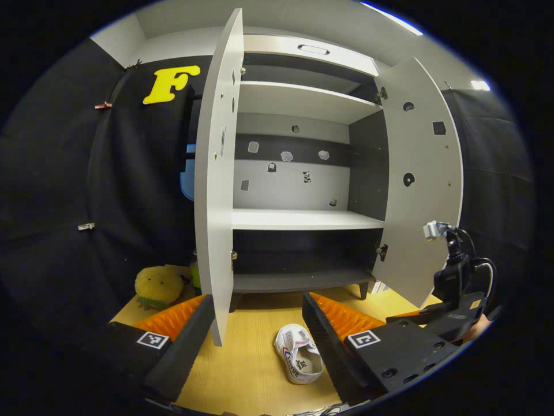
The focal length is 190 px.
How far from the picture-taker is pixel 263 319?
0.45 m

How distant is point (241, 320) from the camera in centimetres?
42.9

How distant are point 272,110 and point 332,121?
259 millimetres

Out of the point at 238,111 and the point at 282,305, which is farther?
the point at 238,111

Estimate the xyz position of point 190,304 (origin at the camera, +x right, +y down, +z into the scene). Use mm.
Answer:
(-66, 86, 114)

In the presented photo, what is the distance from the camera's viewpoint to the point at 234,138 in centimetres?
36.9

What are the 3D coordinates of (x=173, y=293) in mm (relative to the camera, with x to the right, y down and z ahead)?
(-319, 311, 455)

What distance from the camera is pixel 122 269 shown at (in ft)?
2.17

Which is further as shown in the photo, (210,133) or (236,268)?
(236,268)

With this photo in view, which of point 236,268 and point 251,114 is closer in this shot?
point 236,268

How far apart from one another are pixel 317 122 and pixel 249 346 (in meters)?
0.90

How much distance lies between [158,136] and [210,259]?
817mm

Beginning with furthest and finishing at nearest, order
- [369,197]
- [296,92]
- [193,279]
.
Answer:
[369,197] > [193,279] > [296,92]

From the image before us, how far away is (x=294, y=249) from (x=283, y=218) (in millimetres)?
277

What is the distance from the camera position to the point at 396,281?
1.290 feet

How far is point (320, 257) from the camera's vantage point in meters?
0.65

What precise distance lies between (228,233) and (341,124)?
69.9 cm

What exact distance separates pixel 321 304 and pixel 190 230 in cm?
78.8

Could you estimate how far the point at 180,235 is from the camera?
76.8cm

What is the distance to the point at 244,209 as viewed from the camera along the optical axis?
643 mm

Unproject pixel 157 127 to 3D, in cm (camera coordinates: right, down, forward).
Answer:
(-56.4, -45.0, 67.0)

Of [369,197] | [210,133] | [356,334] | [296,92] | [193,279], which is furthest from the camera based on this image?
[369,197]

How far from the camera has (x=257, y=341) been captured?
0.35 metres
